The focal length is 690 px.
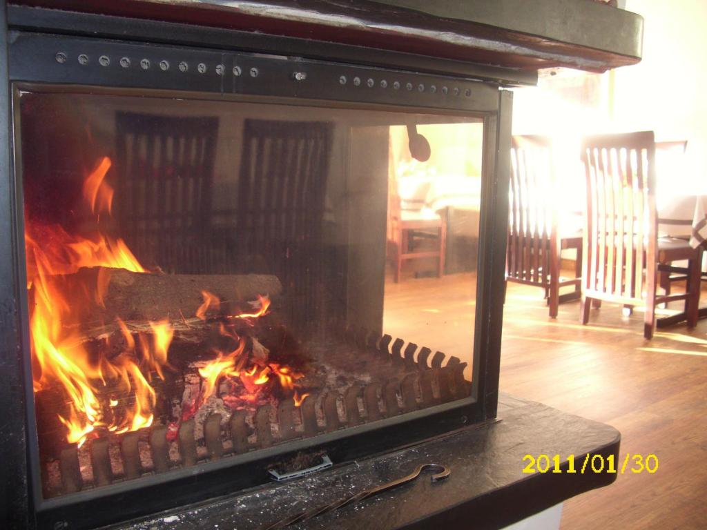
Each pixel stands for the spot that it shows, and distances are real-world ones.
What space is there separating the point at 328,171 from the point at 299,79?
23cm

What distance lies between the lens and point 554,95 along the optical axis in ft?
16.8

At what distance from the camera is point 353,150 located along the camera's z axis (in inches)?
49.1

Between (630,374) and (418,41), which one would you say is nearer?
(418,41)

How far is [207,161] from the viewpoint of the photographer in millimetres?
1116

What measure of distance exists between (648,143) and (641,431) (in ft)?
4.54

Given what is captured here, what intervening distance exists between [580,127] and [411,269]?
4200mm

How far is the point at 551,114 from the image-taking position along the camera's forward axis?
5102mm

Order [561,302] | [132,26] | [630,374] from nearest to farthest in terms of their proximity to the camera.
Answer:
[132,26], [630,374], [561,302]

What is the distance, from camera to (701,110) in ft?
14.7

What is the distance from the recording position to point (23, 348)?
2.86 feet

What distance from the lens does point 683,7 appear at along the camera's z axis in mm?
4531

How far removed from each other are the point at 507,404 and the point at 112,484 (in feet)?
2.77

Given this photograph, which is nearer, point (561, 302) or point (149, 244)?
point (149, 244)

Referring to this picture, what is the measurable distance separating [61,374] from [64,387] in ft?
0.07

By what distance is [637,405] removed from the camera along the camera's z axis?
2.17 meters

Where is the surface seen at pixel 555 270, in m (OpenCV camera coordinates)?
(0.98, 0.03, 3.35)

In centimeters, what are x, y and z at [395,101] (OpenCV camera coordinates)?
(7, -27, 115)

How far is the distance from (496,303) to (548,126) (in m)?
4.08

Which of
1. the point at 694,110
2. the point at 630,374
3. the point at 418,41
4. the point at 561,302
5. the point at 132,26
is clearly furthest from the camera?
the point at 694,110

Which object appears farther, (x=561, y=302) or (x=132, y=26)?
(x=561, y=302)

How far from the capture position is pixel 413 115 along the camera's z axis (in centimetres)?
124

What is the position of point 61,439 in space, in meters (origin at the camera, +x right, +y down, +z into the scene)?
(-0.41, 0.25, 0.98)
